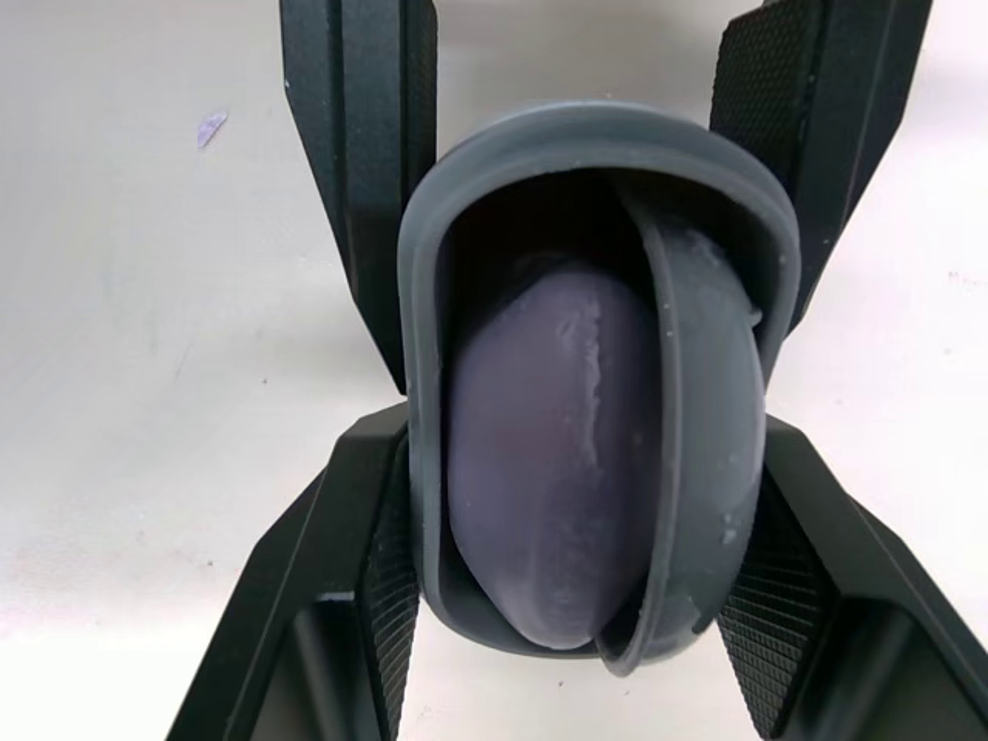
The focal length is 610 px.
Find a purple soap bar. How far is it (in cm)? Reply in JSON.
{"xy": [553, 392], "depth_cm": 5.7}
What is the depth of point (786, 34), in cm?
7.2
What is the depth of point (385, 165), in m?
0.067
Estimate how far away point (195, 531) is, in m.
0.162
